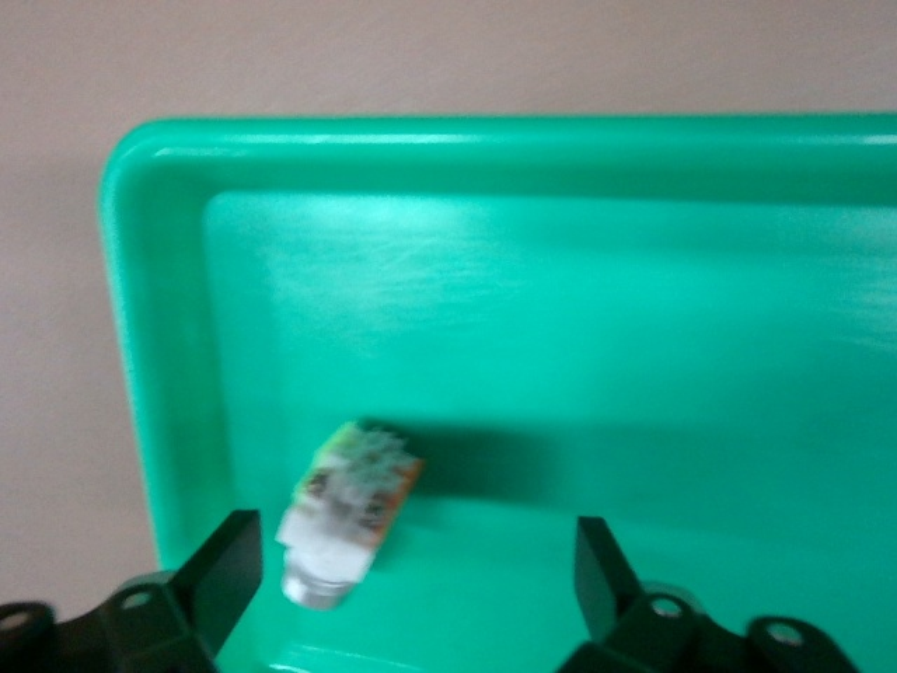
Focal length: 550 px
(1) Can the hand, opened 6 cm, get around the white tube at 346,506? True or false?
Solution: True.
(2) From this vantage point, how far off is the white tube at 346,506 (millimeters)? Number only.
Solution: 166
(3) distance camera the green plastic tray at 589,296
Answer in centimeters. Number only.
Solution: 16.6
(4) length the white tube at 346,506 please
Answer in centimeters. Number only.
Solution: 6.7
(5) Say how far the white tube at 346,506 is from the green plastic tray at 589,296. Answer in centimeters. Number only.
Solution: 9.8
